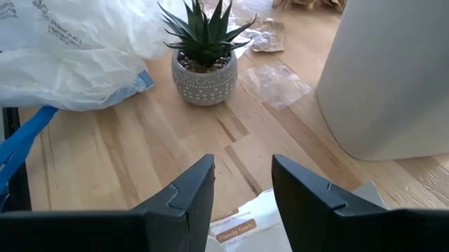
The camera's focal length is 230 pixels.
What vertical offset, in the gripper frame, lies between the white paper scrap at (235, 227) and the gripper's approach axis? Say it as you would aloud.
one hundred thirty-two millimetres down

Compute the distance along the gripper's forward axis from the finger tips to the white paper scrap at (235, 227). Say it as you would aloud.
ninety-four millimetres

